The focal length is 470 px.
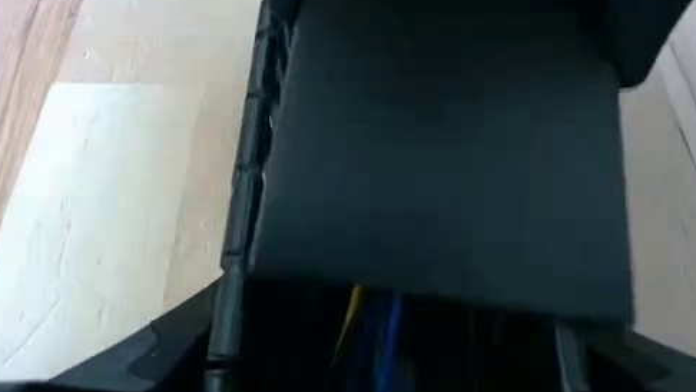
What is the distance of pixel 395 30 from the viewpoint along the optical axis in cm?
8.1

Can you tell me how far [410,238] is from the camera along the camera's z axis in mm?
72

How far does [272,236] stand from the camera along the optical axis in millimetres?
66

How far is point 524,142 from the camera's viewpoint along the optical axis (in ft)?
0.256

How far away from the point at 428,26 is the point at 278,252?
4.7cm

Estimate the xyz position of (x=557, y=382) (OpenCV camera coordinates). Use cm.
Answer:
(3.4, 3.1, 7.7)

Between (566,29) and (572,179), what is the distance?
2.7cm

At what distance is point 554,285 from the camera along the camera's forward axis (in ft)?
0.234

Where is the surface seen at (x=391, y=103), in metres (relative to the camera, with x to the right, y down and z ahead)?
(0.007, -0.015, 0.078)

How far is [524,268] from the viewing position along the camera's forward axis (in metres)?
0.072

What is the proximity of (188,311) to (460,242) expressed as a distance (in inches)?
1.87

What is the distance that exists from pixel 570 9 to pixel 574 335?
56 mm

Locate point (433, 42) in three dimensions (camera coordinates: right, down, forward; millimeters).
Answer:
(15, -27, 81)

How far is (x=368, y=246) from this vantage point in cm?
7.0

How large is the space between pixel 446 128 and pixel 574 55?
27mm

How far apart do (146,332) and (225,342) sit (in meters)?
0.012

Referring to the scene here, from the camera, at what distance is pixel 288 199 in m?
0.068

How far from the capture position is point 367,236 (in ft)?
0.232
